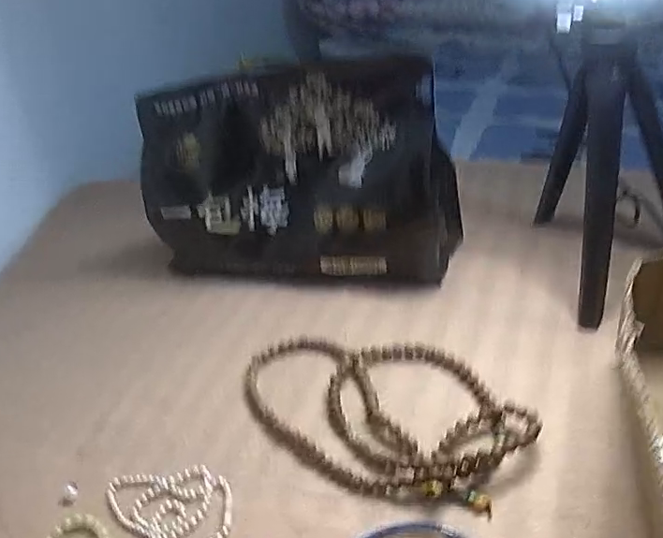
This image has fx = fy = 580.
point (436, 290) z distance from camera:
37.9 centimetres
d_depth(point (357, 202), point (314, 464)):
10.2 centimetres
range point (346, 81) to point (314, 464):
23.1 centimetres
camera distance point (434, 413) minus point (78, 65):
-40.7 centimetres
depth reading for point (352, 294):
39.4 centimetres
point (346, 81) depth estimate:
35.5 centimetres
